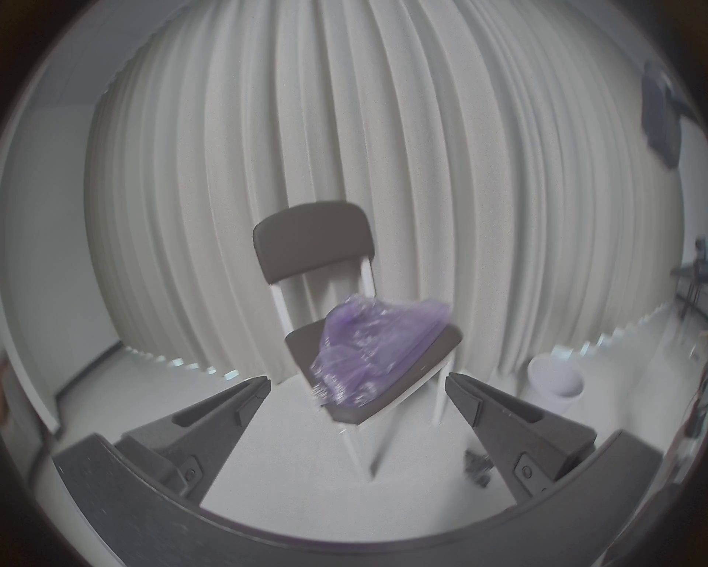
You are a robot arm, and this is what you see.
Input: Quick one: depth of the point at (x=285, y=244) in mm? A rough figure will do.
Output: 524 mm
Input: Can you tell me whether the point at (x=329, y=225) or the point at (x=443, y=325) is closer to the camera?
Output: the point at (x=443, y=325)
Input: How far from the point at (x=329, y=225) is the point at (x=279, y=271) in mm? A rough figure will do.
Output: 214 mm
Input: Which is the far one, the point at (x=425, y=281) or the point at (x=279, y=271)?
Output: the point at (x=425, y=281)
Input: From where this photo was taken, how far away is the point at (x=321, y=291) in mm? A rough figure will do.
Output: 732 mm
